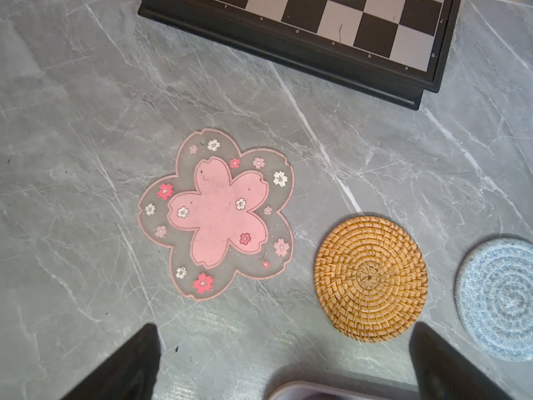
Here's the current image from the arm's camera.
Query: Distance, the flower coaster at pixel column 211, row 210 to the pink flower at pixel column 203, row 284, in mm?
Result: 65
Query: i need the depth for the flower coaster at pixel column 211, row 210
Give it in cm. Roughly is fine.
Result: 25
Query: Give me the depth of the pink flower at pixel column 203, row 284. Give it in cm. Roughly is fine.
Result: 24
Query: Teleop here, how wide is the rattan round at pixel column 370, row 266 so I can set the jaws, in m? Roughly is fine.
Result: 0.11
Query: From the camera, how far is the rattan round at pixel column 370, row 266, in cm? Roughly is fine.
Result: 25
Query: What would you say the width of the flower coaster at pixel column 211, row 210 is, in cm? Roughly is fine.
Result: 15
